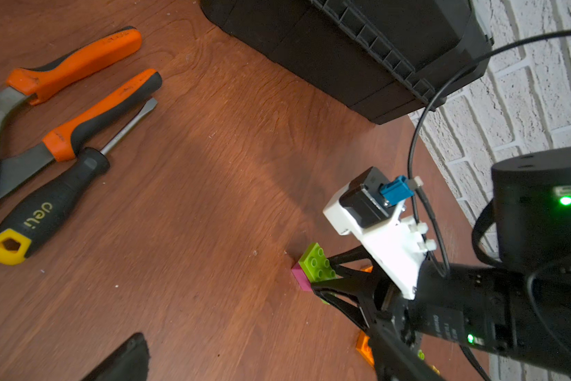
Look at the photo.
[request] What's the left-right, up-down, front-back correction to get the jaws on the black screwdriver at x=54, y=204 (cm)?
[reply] Estimate: 13.6 centimetres to the left, 2.1 centimetres up and 7.4 centimetres forward.
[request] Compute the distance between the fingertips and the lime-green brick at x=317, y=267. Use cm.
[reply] About 19.8 centimetres.
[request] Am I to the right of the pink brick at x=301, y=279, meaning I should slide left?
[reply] No.
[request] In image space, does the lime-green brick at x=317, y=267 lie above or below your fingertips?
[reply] In the picture, the lime-green brick at x=317, y=267 is above the fingertips.
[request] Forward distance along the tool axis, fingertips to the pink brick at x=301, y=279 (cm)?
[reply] 15.4 centimetres ahead.
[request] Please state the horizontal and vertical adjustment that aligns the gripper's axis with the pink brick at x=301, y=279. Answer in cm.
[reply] In the gripper's frame, pointing the fingers straight at the pink brick at x=301, y=279 calls for a shift of 4.8 centimetres to the right and 11.5 centimetres down.
